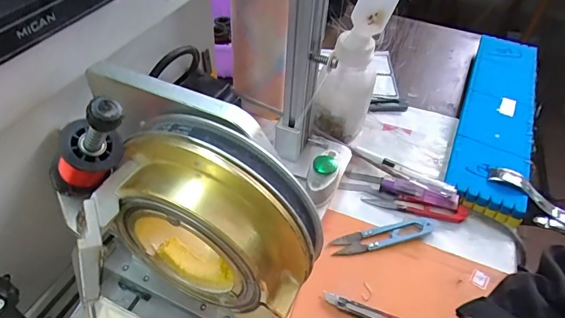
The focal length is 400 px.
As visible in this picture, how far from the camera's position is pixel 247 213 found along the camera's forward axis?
0.617 ft

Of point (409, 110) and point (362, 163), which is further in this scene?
point (409, 110)

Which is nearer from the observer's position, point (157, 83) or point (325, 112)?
point (157, 83)

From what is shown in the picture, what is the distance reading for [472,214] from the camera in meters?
0.412

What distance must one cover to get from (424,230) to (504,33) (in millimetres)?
1788

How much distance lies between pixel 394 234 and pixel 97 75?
0.974ft

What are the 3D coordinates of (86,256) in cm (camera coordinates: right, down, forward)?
(-8.6, 4.3, 17.6)

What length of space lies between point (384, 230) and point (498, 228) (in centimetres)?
11.9

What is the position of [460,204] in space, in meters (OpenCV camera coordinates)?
(0.186, 0.047, 0.420)

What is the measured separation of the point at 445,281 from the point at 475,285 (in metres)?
0.026

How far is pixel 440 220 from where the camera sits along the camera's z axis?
0.410 meters

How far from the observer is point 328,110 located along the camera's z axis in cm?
45.1

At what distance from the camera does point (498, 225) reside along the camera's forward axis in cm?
40.6

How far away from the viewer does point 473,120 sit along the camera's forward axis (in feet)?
1.582

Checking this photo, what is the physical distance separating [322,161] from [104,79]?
223mm

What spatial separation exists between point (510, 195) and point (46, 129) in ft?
1.369

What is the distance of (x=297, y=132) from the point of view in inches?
15.75

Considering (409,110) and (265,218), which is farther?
(409,110)

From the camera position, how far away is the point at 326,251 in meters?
0.375

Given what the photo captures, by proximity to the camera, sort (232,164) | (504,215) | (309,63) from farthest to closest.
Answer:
(504,215)
(309,63)
(232,164)

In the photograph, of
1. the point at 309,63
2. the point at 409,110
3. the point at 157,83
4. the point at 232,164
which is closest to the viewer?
the point at 232,164

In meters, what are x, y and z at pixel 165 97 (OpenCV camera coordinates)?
(-0.058, -0.031, 0.198)

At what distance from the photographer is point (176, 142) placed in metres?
0.181
